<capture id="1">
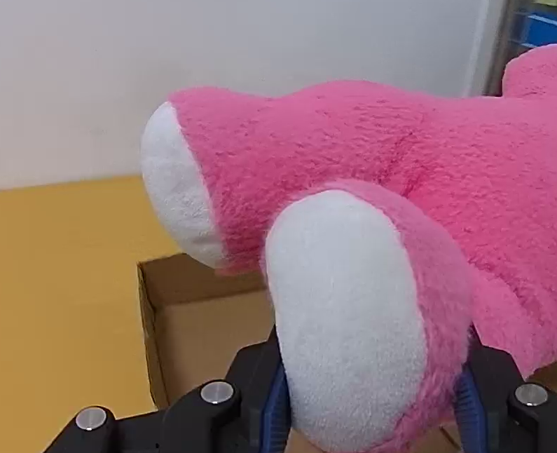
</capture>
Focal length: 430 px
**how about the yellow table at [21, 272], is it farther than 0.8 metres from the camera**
no

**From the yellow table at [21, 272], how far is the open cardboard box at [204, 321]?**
roughly 0.329 metres

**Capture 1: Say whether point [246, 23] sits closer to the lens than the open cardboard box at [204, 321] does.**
no

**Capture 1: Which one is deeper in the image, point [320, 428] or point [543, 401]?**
point [320, 428]

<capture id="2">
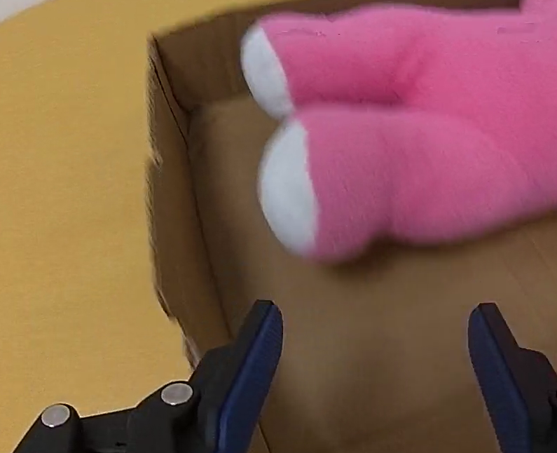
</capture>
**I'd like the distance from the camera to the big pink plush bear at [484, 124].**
roughly 0.206 metres

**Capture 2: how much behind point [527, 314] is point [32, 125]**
roughly 0.186 metres

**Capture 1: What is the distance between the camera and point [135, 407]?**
roughly 0.452 metres

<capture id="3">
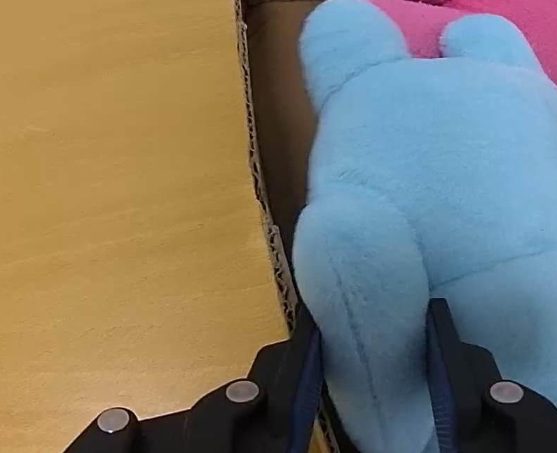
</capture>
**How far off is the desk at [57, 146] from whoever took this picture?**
roughly 0.258 metres

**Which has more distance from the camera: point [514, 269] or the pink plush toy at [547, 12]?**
the pink plush toy at [547, 12]

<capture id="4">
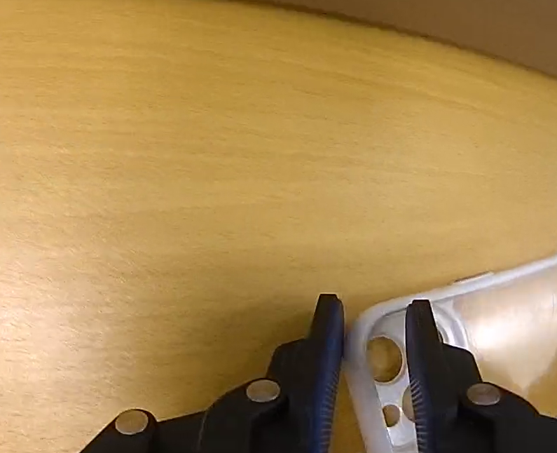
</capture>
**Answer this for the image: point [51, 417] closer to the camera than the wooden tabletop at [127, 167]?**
yes

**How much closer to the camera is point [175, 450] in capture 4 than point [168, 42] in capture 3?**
0.223 metres

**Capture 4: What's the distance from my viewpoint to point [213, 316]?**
roughly 0.120 metres

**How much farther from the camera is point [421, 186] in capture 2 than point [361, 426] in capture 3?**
0.101 metres

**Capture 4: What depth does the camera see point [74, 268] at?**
roughly 0.112 metres

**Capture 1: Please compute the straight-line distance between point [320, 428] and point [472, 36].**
roughly 1.144 metres

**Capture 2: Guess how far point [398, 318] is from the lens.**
roughly 0.235 metres

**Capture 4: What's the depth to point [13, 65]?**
roughly 0.120 metres

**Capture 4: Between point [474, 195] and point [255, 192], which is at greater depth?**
point [474, 195]

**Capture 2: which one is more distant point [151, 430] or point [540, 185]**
point [540, 185]

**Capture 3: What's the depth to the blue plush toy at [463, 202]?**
roughly 0.113 metres

